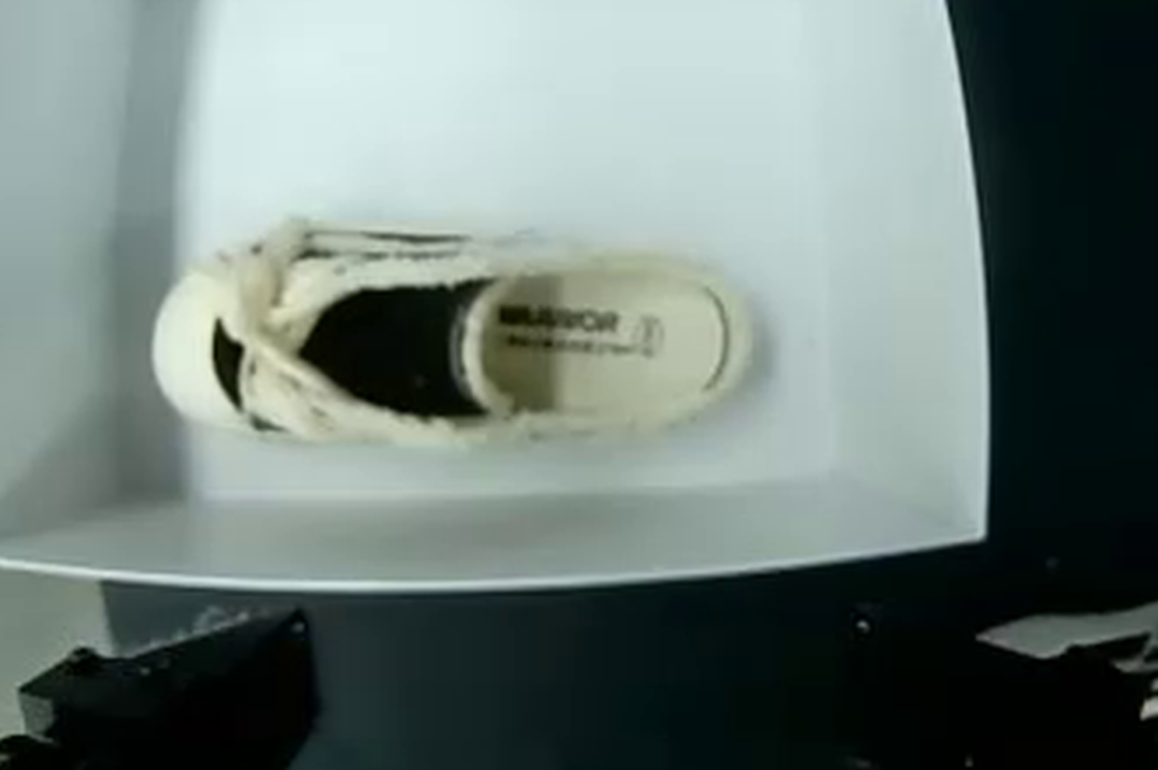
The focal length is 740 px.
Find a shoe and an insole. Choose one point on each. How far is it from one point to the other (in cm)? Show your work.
Shoe: at (327, 330), depth ≈ 28.8 cm
Insole: at (582, 344), depth ≈ 31.6 cm
Difference across the image ≈ 10.4 cm
Depth difference = 31.6 - 28.8 = 2.8 cm
Total distance = √(difference across the image² + depth difference²) = √(10.4² + 2.8²) = 10.8 cm
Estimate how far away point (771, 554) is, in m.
0.216
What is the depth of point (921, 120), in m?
0.230
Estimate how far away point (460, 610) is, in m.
0.343
